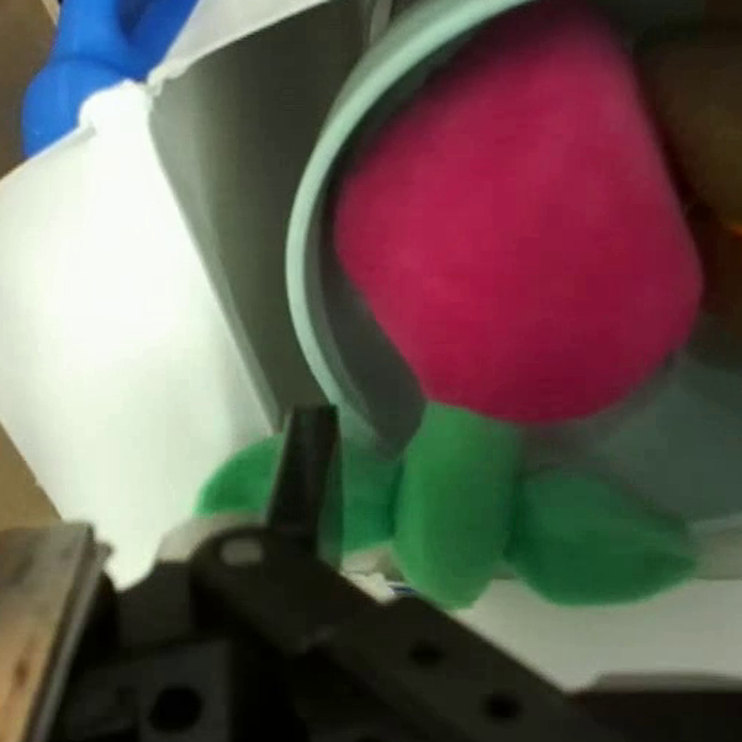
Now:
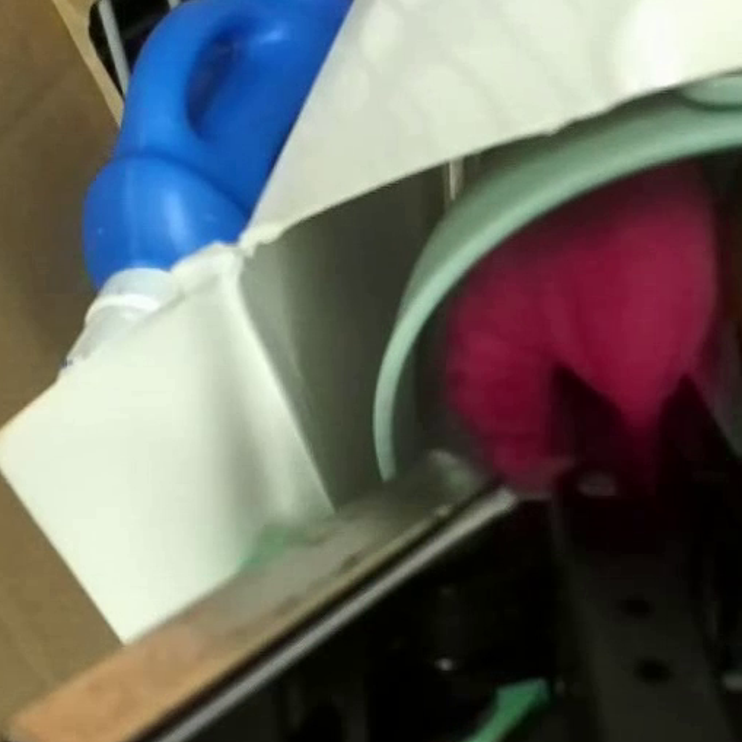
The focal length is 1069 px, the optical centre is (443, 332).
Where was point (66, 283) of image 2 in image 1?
hidden
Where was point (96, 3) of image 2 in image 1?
out of view
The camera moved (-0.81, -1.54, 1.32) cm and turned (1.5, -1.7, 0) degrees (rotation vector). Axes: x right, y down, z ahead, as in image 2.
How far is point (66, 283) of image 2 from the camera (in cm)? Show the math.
Same point in image 1: hidden, so can't triangulate
Depth by eye ~ 27.3 cm
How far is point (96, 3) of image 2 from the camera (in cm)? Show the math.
Same point in image 1: out of view, so can't triangulate
Depth by eye ~ 28.2 cm
